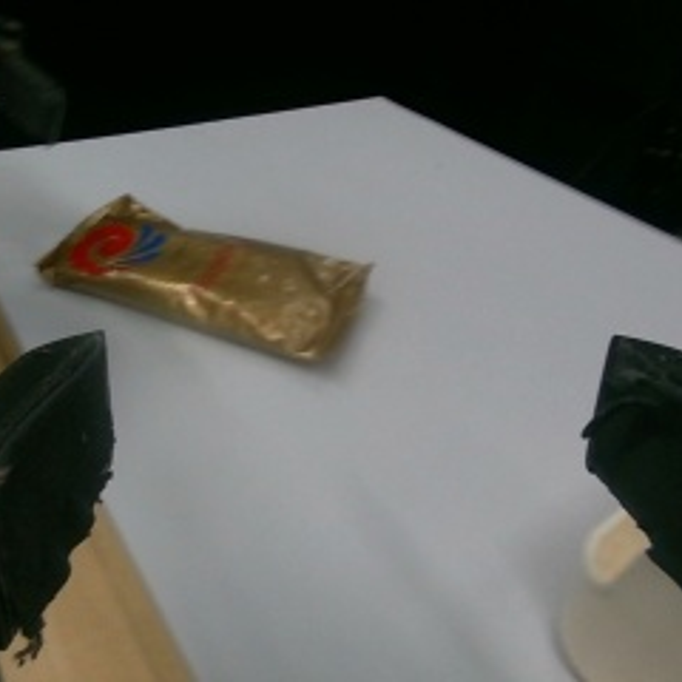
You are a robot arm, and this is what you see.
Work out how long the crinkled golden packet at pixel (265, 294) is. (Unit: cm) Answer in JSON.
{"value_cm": 19.1}
